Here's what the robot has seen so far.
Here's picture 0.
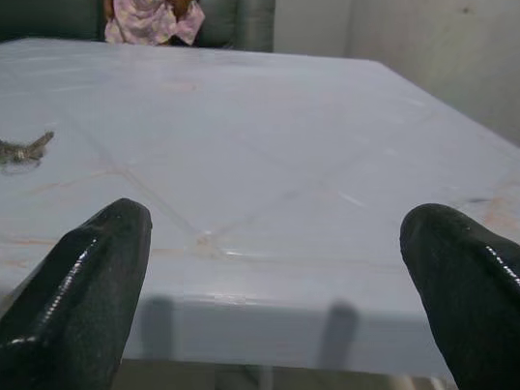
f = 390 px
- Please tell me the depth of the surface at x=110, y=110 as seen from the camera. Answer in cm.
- Estimated at 39.9 centimetres.
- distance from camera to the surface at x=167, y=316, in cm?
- 16.9 centimetres, roughly.
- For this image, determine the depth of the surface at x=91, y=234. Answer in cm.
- Depth: 7.3 centimetres.
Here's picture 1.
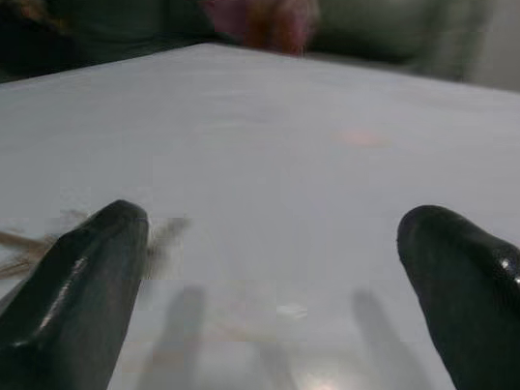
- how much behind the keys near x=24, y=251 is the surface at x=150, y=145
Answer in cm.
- 13.0 centimetres, approximately.
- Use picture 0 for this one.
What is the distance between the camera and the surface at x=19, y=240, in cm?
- 19.4 centimetres from the camera.
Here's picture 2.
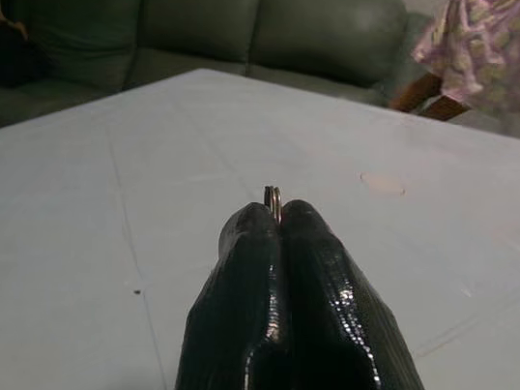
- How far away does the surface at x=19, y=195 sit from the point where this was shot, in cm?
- The depth is 28.7 centimetres.
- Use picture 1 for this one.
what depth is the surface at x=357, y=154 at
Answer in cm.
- Depth: 35.0 centimetres.
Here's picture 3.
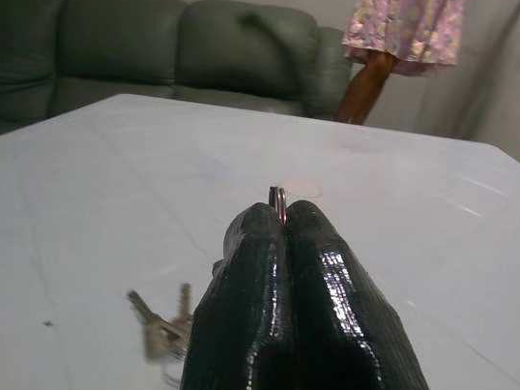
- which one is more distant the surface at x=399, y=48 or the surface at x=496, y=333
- The surface at x=399, y=48 is more distant.
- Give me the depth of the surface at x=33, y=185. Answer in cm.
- The surface at x=33, y=185 sits about 37.3 centimetres away.
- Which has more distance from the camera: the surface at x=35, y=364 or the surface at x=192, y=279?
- The surface at x=192, y=279 is farther.
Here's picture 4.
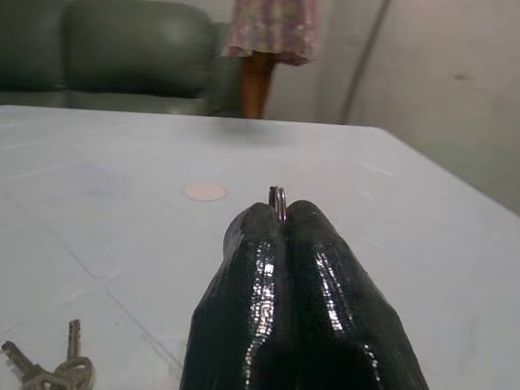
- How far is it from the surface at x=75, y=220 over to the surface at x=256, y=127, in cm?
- Just about 50.1 centimetres.
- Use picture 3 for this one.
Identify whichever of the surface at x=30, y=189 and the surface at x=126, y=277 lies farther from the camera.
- The surface at x=30, y=189 is deeper.
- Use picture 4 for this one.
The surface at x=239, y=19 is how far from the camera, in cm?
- About 88.7 centimetres.
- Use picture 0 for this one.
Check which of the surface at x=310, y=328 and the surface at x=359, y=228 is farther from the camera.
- The surface at x=359, y=228 lies farther out.
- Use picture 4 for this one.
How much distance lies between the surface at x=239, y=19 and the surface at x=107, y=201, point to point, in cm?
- Estimated: 64.9 centimetres.
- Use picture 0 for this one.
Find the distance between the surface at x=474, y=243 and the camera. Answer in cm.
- Depth: 7.7 centimetres.
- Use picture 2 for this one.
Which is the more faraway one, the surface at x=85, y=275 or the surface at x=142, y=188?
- The surface at x=142, y=188, by depth.
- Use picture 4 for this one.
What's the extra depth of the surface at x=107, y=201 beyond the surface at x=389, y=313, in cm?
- Around 32.5 centimetres deeper.
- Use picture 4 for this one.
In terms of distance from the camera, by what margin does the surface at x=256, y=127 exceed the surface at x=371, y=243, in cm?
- Looks like 42.5 centimetres.
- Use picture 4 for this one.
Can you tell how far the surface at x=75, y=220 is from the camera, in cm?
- It's roughly 34.6 centimetres from the lens.
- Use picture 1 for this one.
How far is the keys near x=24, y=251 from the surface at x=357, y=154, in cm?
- Estimated: 26.8 centimetres.
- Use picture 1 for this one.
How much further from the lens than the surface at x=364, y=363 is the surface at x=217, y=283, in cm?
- Around 2.7 centimetres deeper.
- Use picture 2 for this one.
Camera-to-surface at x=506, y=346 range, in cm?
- 24.0 centimetres.
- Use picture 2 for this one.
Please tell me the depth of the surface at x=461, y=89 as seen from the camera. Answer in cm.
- 113.4 centimetres.
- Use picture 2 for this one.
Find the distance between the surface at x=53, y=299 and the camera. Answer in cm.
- Around 20.7 centimetres.
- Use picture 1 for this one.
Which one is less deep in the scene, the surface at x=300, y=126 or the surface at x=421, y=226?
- The surface at x=421, y=226 is the nearer one.
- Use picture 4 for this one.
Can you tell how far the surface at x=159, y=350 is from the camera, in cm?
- Depth: 21.8 centimetres.
